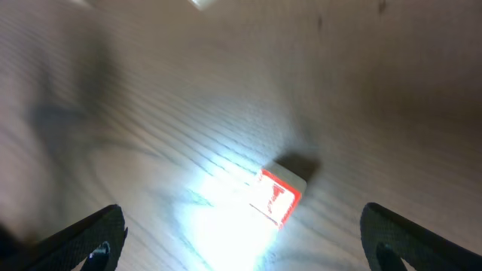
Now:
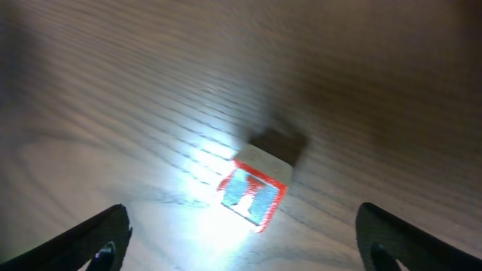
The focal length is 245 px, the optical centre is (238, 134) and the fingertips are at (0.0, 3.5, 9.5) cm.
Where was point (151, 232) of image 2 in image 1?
[186, 229]
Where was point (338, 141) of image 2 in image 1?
[344, 165]
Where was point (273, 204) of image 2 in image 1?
[289, 207]
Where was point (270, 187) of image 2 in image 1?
[288, 194]
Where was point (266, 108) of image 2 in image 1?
[290, 135]
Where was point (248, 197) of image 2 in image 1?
[270, 200]
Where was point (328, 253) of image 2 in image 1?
[332, 257]
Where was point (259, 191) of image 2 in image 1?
[279, 196]
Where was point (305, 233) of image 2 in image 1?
[313, 239]
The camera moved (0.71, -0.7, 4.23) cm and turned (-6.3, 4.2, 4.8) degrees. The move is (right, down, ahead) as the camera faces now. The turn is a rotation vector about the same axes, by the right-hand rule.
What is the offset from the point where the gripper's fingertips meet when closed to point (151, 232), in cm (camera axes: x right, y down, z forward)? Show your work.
Match in image 1: (186, 229)
Lens distortion: small
Corrected for the turn = (186, 229) rotated by (6.3, -4.2, -4.8) degrees = (176, 205)
Parallax in y = 205 − 232 = -27 px
Pixels from centre = 205 − 134 = 71 px
Depth = (focal length × move down − pixels from centre × move ahead) / parallax = (245 × (-0.7) − 71 × 4.23) / (-27) = (-171.5 − 300.33) / (-27) = -471.83 / (-27) = 17.5 cm
Right of the camera = (x − centre x) × depth / focal length = (151 − 238) × 17.5 / 245 = -6.2 cm
Down from the camera = (y − centre y) × depth / focal length = (232 − 134) × 17.5 / 245 = 7.0 cm
Offset = (right, down, depth) − fingertips = (-6.2, 7.0, 17.5) − (0.0, 3.5, 9.5) = (-6.2, 3.5, 8.0) cm
Between the fingers? no
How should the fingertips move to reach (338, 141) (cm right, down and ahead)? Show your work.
Match in image 1: (344, 165)
Lens distortion: small
Corrected for the turn = (344, 165) rotated by (6.3, -4.2, -4.8) degrees = (324, 130)
Parallax in x = 324 − 338 = -14 px
Pixels from centre = 324 − 238 = 86 px
Depth = (focal length × move right − pixels from centre × move ahead) / parallax = (245 × 0.71 − 86 × 4.23) / (-14) = (173.95 − 363.78) / (-14) = -189.83 / (-14) = 13.6 cm
Right of the camera = (x − centre x) × depth / focal length = (338 − 238) × 13.6 / 245 = 5.6 cm
Down from the camera = (y − centre y) × depth / focal length = (141 − 134) × 13.6 / 245 = 0.4 cm
Offset = (right, down, depth) − fingertips = (5.6, 0.4, 13.6) − (0.0, 3.5, 9.5) = (5.6, -3.1, 4.1) cm
Between the fingers? no
